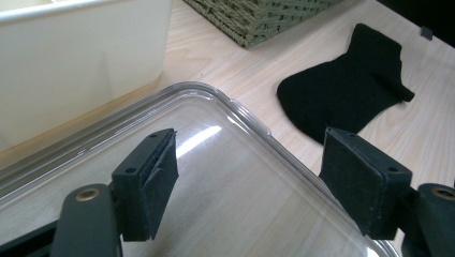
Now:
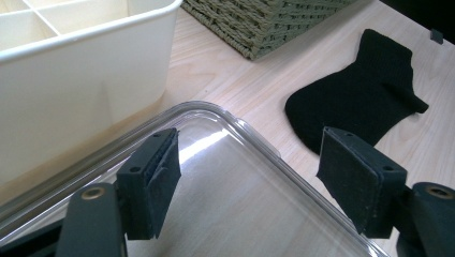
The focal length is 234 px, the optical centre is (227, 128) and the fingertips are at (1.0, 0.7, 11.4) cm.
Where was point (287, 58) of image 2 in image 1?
[280, 47]
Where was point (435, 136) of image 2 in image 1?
[420, 123]
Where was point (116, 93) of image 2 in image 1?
[116, 67]
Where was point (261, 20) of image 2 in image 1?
[255, 8]
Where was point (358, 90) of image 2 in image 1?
[348, 78]
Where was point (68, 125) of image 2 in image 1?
[69, 94]
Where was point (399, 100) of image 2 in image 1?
[387, 89]
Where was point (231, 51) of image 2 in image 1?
[226, 39]
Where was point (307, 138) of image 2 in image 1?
[297, 120]
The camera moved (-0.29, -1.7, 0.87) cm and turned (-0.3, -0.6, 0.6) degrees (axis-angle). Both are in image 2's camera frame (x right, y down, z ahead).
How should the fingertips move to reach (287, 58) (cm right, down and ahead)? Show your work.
Same point in image 1: (280, 47)
Lens distortion: small
Without the rotation = (280, 47) rotated by (0.3, 0.6, -0.6) degrees = (282, 45)
Disparity in y = 45 - 58 = -13 px
Pixels from centre = 45 - 128 = -83 px
Depth = (focal length * move down - pixels from centre * move ahead) / disparity = (234 * (-1.7) - (-83) * 0.87) / (-13) = (-397.8 - (-72.21)) / (-13) = -325.59 / (-13) = 25.0 cm
Right of the camera = (x - centre x) * depth / focal length = (287 - 227) * 25.0 / 234 = 6.4 cm
Down from the camera = (y - centre y) * depth / focal length = (58 - 128) * 25.0 / 234 = -7.5 cm
From the fingertips = (right, down, depth) - fingertips = (6.4, -7.5, 25.0) - (1.0, 0.7, 11.4) = (5.4, -8.2, 13.6) cm
Would the fingertips close on that exact spot? no
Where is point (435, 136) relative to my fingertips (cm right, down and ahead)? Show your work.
Same point in image 1: (420, 123)
Lens distortion: small
Without the rotation = (420, 123) rotated by (0.3, 0.6, -0.6) degrees = (424, 120)
Disparity in y = 120 - 136 = -16 px
Pixels from centre = 120 - 128 = -8 px
Depth = (focal length * move down - pixels from centre * move ahead) / disparity = (234 * (-1.7) - (-8) * 0.87) / (-16) = (-397.8 - (-6.96)) / (-16) = -390.84 / (-16) = 24.4 cm
Right of the camera: about 21.9 cm
Down from the camera: about 0.8 cm
From the fingertips = (right, down, depth) - fingertips = (21.9, 0.8, 24.4) - (1.0, 0.7, 11.4) = (20.9, 0.1, 13.0) cm
Would the fingertips close on that exact spot? no
